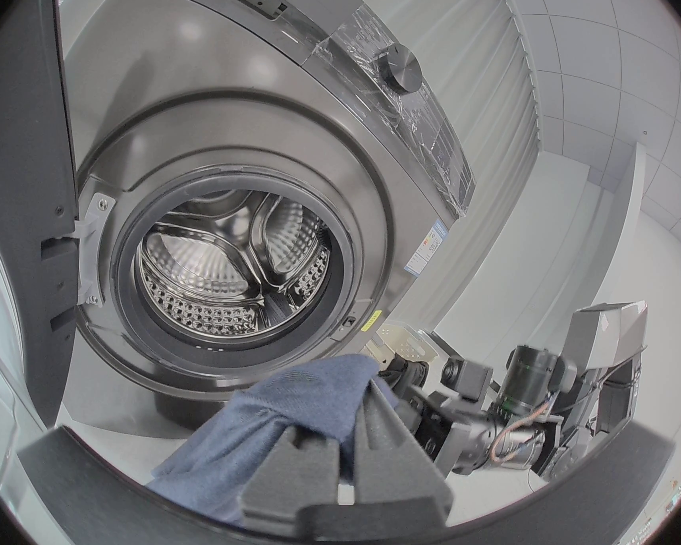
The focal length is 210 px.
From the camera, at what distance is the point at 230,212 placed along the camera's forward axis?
0.453 metres

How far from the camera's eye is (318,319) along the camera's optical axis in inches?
15.10

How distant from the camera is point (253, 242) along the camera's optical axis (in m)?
0.522

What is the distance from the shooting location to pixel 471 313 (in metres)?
2.086

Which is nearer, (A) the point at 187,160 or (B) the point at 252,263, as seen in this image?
(A) the point at 187,160

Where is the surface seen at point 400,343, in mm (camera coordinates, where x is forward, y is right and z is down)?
(1037, 313, 378)

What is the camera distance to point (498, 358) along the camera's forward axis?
1.819 meters

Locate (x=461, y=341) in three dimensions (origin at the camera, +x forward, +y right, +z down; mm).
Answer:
(2104, 1381, 806)

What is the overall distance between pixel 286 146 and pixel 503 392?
1.075 feet

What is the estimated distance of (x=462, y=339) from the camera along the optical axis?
210.2cm

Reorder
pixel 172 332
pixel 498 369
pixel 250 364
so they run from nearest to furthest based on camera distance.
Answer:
pixel 172 332, pixel 250 364, pixel 498 369

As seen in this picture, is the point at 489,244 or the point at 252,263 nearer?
the point at 252,263

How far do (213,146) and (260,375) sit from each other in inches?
14.55

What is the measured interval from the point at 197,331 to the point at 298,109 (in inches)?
15.17

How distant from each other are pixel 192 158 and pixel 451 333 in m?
2.634

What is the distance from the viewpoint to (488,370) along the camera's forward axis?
0.148 metres

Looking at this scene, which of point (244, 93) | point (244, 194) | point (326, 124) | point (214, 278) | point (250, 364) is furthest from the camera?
point (214, 278)

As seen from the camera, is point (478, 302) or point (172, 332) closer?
point (172, 332)

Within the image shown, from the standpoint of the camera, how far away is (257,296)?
60.8cm

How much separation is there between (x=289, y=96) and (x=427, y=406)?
0.982ft

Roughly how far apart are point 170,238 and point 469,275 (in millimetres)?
2516

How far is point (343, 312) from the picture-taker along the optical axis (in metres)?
0.381

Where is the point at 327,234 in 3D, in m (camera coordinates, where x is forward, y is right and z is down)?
(0.313, -0.020, -0.058)
